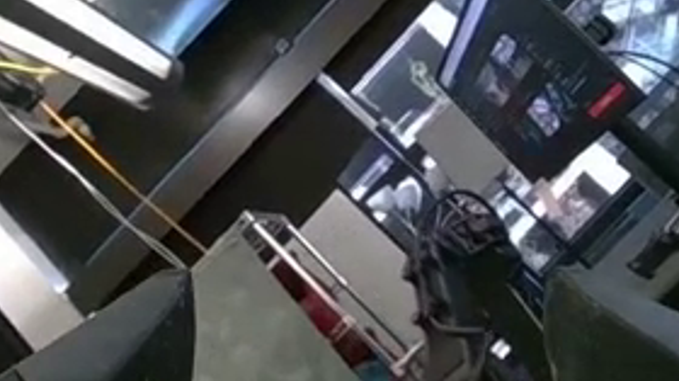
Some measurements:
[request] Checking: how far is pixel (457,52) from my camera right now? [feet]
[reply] About 4.9 feet.
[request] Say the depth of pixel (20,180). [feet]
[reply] About 12.5 feet.
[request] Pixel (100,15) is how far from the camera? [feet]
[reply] About 7.3 feet.
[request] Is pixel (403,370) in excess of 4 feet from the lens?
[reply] Yes.
